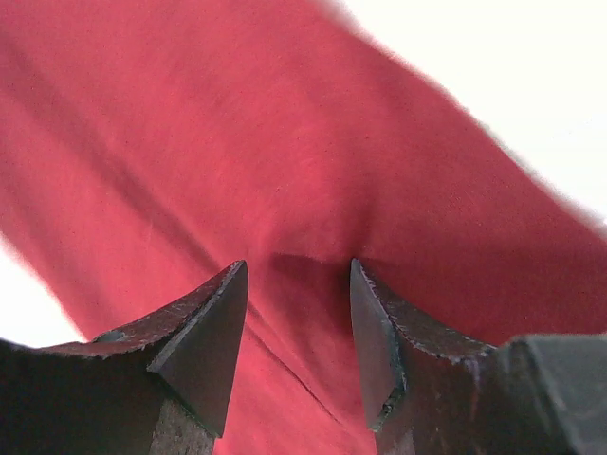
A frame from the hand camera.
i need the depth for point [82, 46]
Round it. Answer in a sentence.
From the viewpoint of this photo, point [82, 46] is 0.17 m away.

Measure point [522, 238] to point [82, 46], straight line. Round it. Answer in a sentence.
The actual distance between point [522, 238] and point [82, 46] is close to 0.20 m.

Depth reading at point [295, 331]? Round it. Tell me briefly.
Point [295, 331] has a depth from the camera of 0.16 m.

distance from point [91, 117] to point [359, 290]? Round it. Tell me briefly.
The distance of point [91, 117] from point [359, 290] is about 0.15 m.

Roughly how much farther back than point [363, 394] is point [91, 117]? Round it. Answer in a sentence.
The depth offset of point [91, 117] relative to point [363, 394] is 0.06 m.

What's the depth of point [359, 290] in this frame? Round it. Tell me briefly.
Point [359, 290] has a depth from the camera of 0.12 m.

